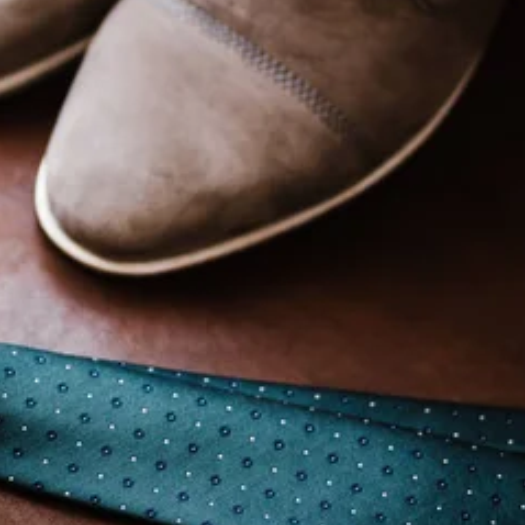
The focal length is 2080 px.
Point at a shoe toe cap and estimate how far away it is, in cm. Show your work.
Position in the image: (179, 148)
Edges: (47, 154), (350, 143)
Span in pixels = √((350 − 47)² + (154 − 143)²) = 303 px
True span ≈ 8.2 cm
Distance from the camera = focal length × true span ÷ span in pixels = 2080 × 8.2 ÷ 303 = 56.3 cm
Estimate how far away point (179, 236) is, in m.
0.56
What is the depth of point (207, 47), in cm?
57.1
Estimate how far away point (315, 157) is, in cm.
56.7
